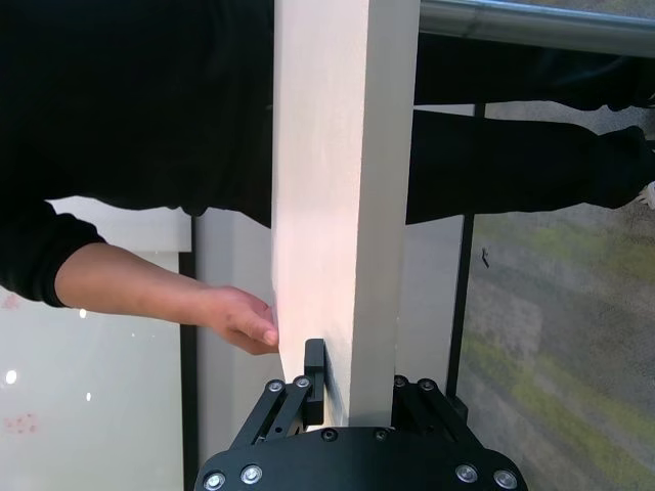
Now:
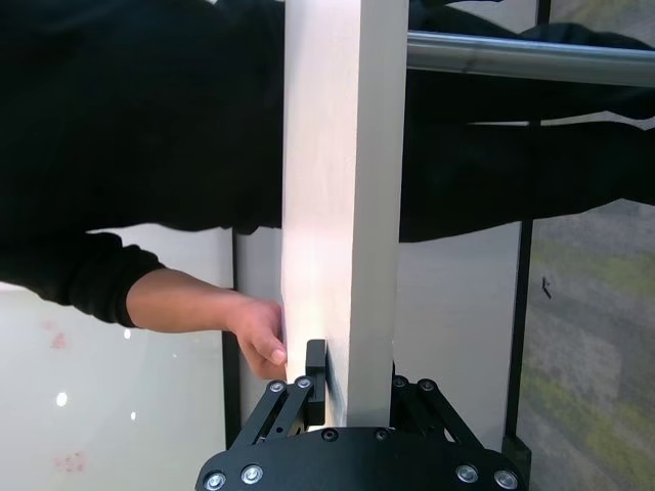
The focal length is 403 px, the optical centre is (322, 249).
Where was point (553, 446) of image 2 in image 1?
[485, 401]
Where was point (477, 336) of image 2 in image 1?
[423, 303]
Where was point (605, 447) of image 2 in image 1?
[526, 396]
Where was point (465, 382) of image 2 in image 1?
[411, 346]
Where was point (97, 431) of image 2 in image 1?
[51, 392]
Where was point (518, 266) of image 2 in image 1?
[462, 238]
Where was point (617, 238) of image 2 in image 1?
hidden
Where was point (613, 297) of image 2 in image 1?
[538, 262]
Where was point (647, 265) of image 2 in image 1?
[565, 232]
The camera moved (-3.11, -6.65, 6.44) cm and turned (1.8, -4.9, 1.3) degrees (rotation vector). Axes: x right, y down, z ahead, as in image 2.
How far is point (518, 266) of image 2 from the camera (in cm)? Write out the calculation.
Match in image 1: (462, 238)
Lens distortion: small
With the camera's turn undone = (462, 238) rotated by (-1.8, 4.9, -1.3) degrees = (502, 247)
Parallax in y = 247 - 266 = -19 px
Pixels from centre = 247 - 249 = -2 px
Depth = (focal length * move down - pixels from centre * move ahead) / parallax = (403 * (-6.65) - (-2) * 6.44) / (-19) = (-2679.95 - (-12.88)) / (-19) = -2667.07 / (-19) = 140.4 cm
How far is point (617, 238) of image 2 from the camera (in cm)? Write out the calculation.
Match in image 1: hidden, so can't triangulate
Estimated depth ~ 100.2 cm
